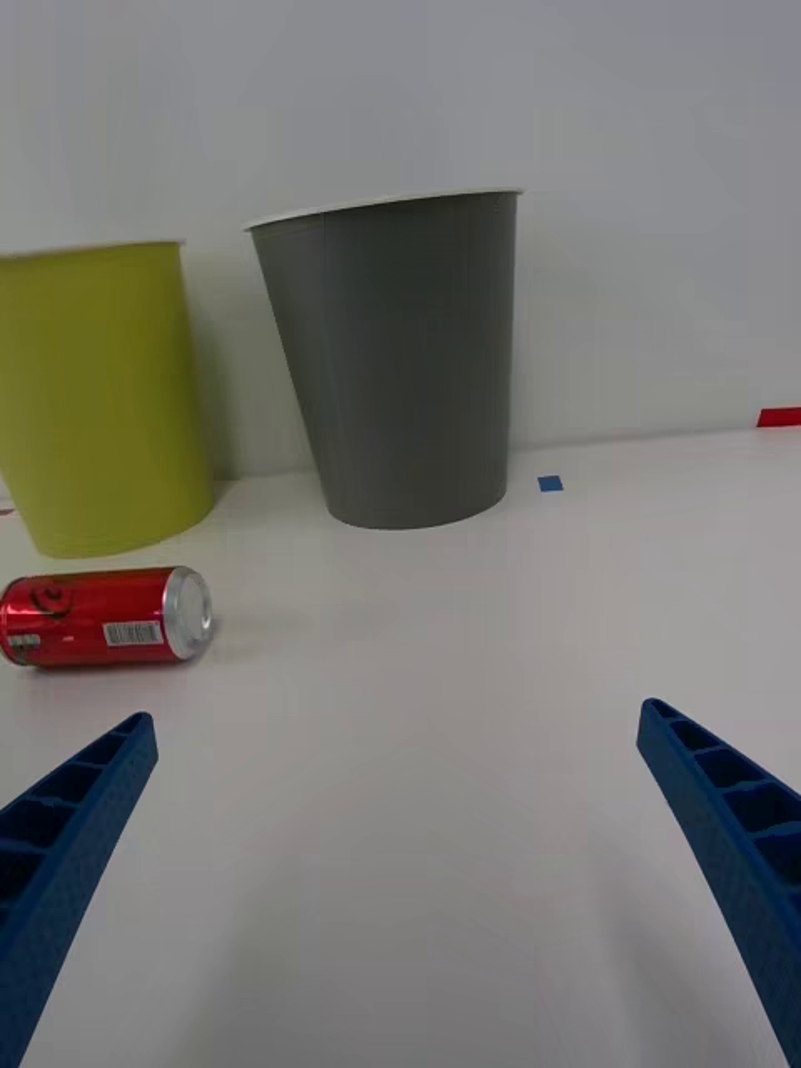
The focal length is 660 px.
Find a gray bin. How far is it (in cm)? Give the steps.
Position in the image: (401, 359)
Edges: (382, 200), (424, 528)
Apparent size = sqrt((424 - 382)^2 + (528 - 200)^2) = 331 px
Real size: about 22.9 cm
Depth = focal length * real size / apparent size = 660 * 22.9 / 331 = 45.7 cm
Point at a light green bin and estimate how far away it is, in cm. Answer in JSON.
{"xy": [102, 397], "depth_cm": 48.2}
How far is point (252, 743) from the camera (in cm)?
29.8
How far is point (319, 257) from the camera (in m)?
0.42
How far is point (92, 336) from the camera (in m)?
0.46
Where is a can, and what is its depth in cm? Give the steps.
Position in the image: (102, 618)
Edges: (104, 572), (109, 667)
Apparent size = sqrt((109 - 104)^2 + (667 - 572)^2) = 95 px
Real size: about 5.2 cm
Depth = focal length * real size / apparent size = 660 * 5.2 / 95 = 36.1 cm
